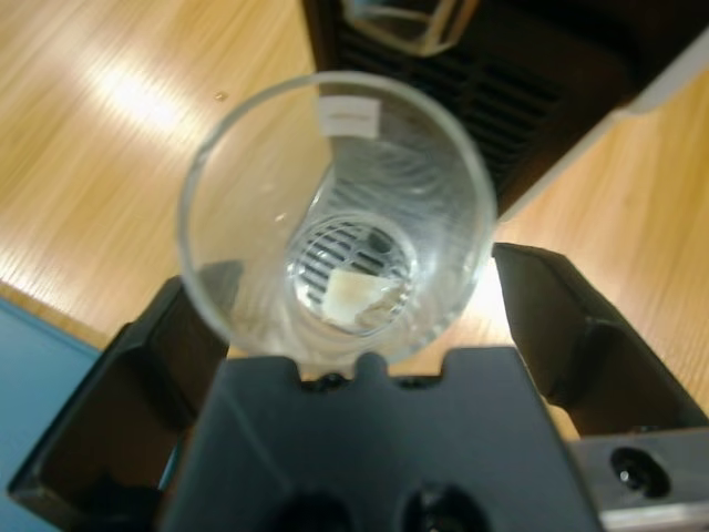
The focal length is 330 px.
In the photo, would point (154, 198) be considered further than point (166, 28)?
No

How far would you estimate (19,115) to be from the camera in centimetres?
20.5

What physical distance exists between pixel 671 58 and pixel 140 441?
0.14 metres

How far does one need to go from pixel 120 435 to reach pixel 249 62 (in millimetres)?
228

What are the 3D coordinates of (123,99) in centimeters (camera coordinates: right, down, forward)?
(-15.1, -11.9, 20.6)

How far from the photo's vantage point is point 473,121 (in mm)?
97

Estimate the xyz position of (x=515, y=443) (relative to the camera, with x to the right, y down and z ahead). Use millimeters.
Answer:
(22, 22, 47)

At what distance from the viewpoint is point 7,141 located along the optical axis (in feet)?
0.66

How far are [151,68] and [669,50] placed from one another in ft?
0.87

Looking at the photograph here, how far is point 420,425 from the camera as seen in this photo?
1.97 inches

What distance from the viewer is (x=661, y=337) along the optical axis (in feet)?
0.58

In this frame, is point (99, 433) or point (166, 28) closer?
point (99, 433)

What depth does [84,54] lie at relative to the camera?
0.21 m

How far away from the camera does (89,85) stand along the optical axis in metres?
0.21

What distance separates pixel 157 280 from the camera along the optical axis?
18.3 cm

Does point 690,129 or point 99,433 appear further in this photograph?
point 690,129

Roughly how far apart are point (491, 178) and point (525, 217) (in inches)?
3.32
